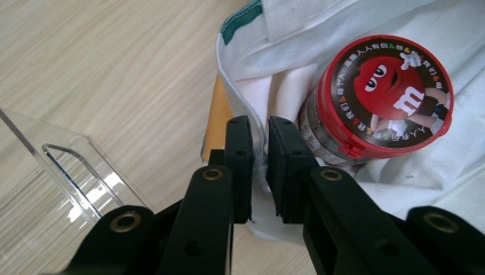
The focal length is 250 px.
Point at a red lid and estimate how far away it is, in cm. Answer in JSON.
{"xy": [384, 95], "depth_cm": 12.2}
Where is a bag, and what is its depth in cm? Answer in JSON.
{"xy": [281, 38], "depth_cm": 15.0}
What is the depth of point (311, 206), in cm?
7.7
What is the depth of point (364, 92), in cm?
12.3
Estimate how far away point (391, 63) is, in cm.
12.6
